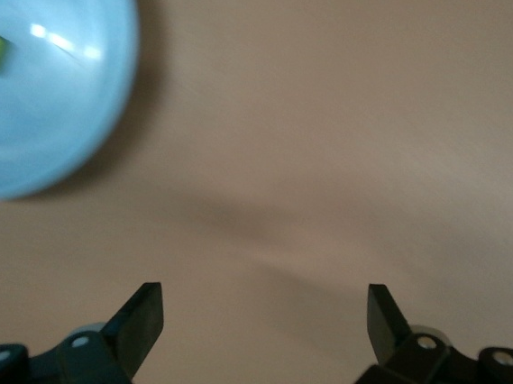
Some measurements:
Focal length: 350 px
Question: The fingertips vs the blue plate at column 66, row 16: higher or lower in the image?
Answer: lower

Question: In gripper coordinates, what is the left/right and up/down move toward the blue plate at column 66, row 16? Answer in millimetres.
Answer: left: 126 and up: 153

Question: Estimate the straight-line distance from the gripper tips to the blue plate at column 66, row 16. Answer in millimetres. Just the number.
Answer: 208

